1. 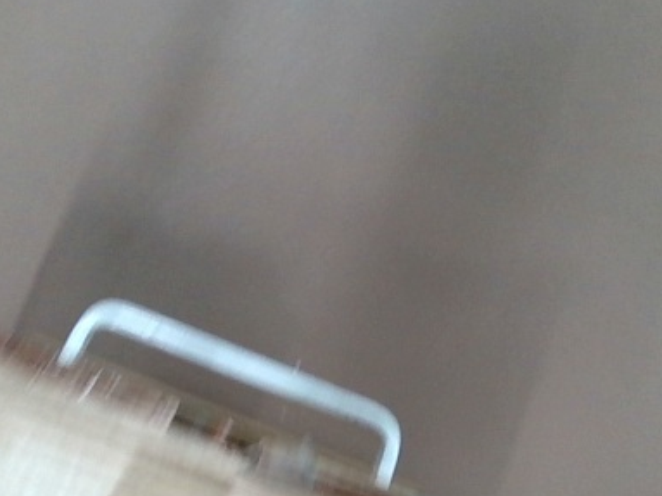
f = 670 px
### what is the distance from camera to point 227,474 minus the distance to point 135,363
-15.6 cm

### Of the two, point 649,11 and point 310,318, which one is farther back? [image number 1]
point 649,11

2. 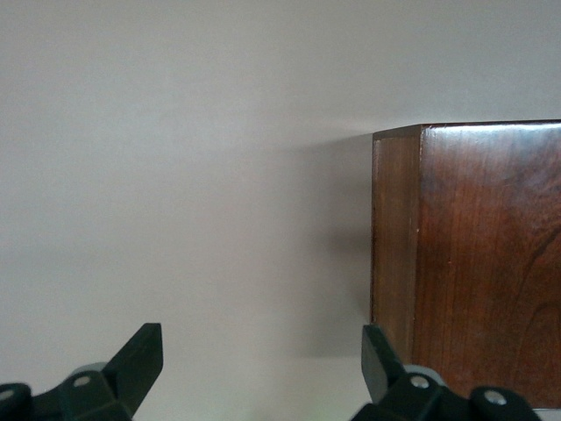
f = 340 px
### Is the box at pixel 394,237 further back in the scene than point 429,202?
yes

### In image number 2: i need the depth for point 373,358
12.9 cm

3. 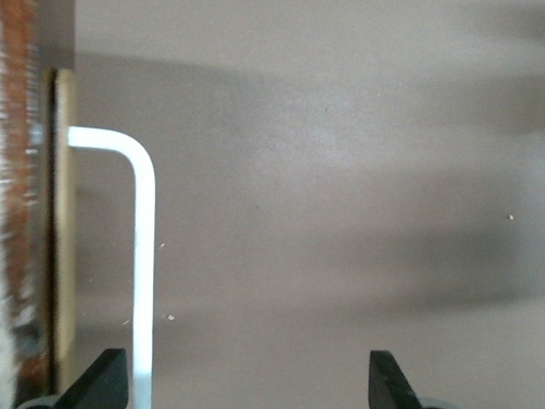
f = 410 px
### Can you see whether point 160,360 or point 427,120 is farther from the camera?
point 427,120

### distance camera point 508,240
37.3 cm

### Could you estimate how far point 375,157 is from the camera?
34.0 cm

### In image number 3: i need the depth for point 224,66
30.8 cm

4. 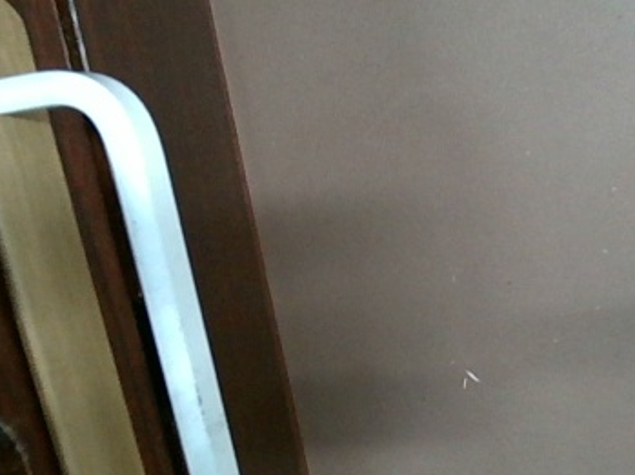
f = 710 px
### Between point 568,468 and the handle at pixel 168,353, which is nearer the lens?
the handle at pixel 168,353

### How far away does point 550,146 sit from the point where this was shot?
28.1 cm

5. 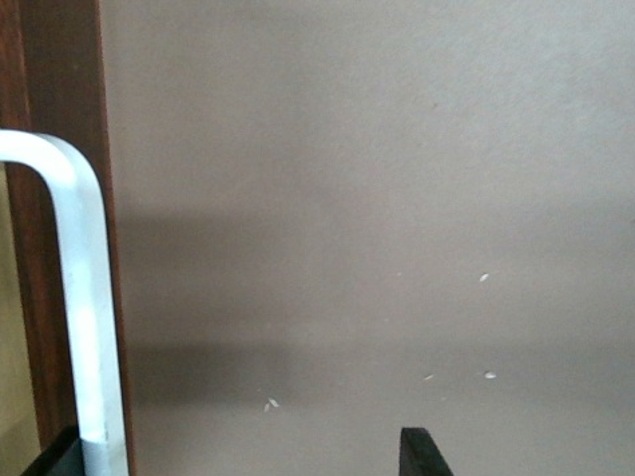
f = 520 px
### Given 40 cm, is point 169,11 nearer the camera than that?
yes

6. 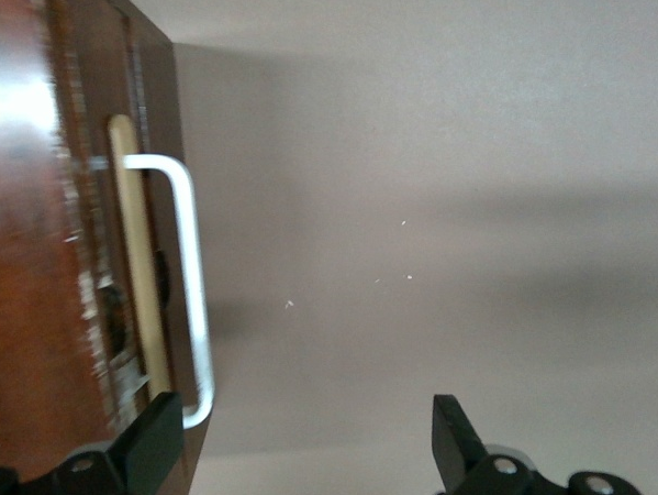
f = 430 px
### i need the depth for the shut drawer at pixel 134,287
23.4 cm

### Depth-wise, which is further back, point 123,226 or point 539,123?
point 539,123

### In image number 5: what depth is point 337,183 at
27.0 cm

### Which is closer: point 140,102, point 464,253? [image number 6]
point 140,102

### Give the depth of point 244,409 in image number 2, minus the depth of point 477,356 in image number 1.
18.1 cm

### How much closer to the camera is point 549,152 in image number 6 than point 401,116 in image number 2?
14.9 cm

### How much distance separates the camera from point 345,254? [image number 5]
27.6 cm

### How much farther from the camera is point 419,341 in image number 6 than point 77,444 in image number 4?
26.7 cm

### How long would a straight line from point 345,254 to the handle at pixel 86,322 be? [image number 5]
16.8 cm

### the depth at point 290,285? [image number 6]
41.3 cm

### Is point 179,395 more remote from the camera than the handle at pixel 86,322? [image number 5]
yes

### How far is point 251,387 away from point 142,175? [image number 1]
16.6 cm

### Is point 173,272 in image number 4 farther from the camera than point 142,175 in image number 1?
no

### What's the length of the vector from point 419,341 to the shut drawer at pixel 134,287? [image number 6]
29.5 cm

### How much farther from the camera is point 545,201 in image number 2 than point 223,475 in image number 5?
6.5 cm

